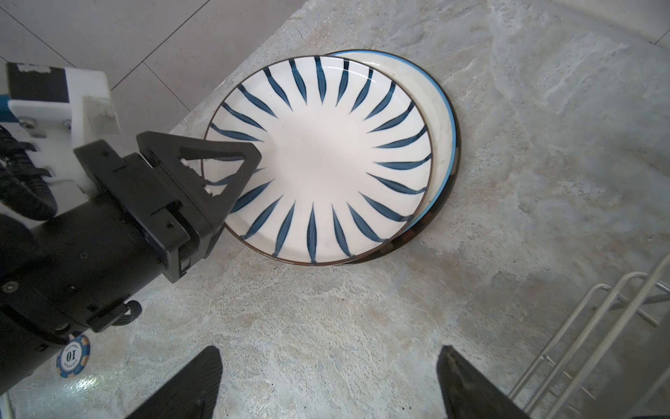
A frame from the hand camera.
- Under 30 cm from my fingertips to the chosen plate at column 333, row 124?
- yep
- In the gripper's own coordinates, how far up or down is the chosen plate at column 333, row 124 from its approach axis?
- 6.3 cm up
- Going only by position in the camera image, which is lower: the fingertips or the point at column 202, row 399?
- the point at column 202, row 399
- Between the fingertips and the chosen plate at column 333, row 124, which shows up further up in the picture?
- the chosen plate at column 333, row 124
